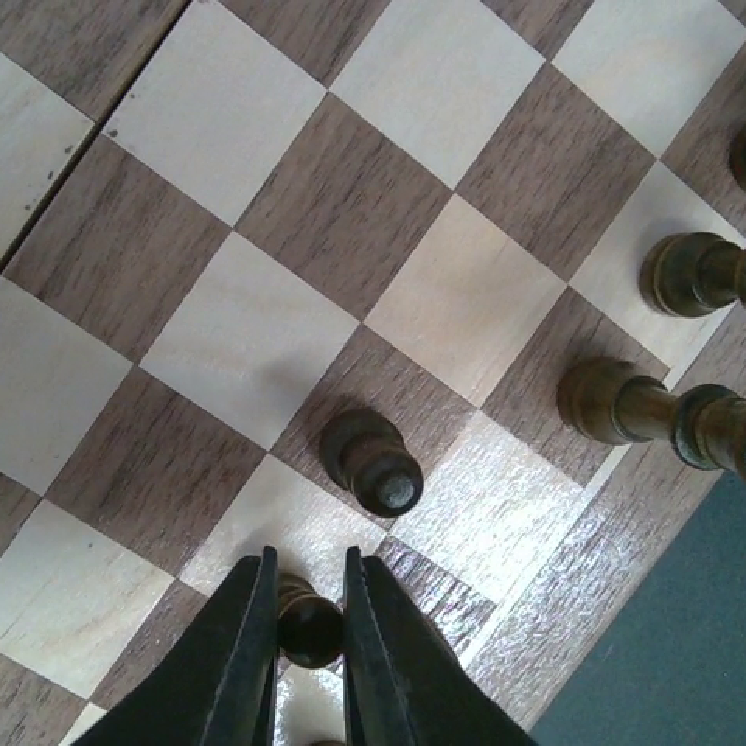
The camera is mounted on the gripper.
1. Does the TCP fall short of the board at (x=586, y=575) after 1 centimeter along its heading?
yes
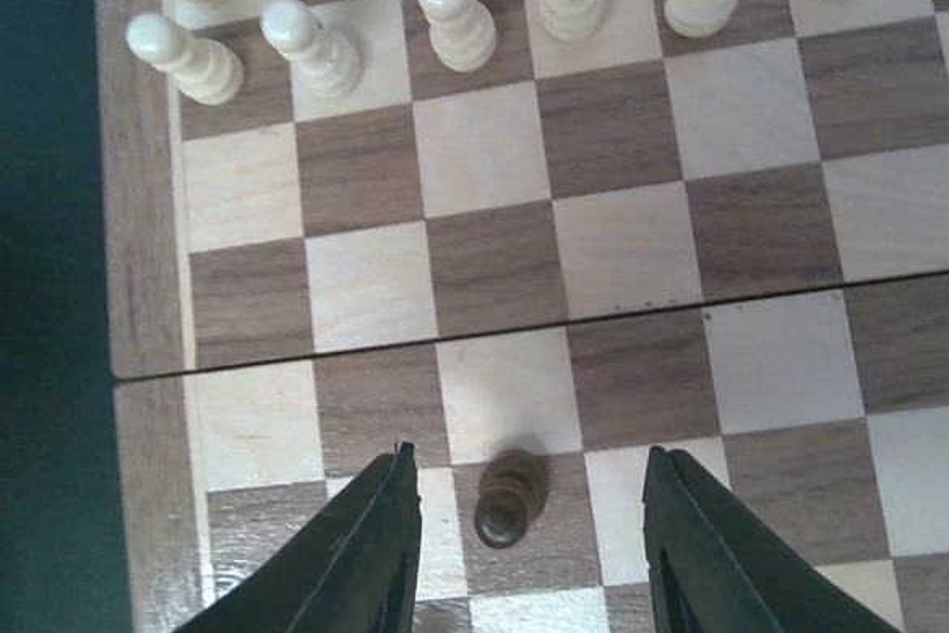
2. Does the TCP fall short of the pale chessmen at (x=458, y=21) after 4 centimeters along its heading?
yes
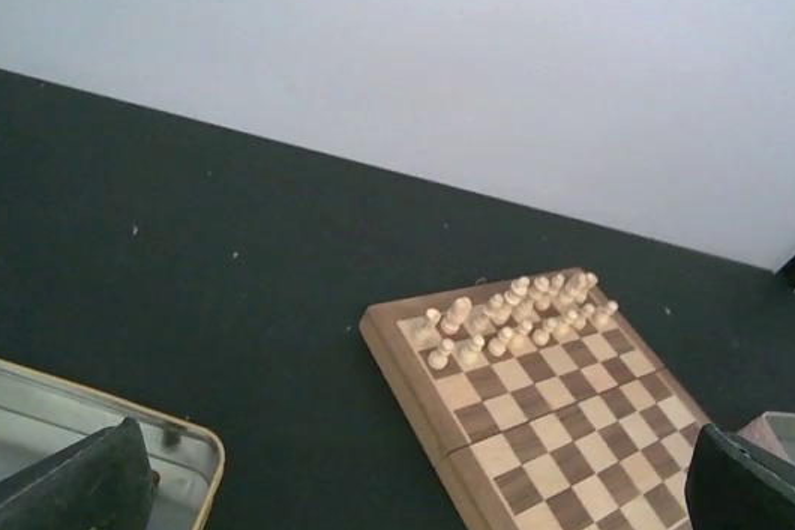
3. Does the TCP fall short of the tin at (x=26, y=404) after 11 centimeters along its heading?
yes
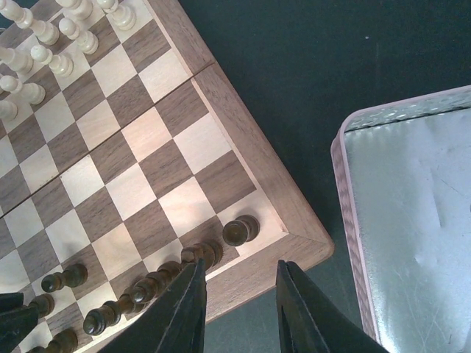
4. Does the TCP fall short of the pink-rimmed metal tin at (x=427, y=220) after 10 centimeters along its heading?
no
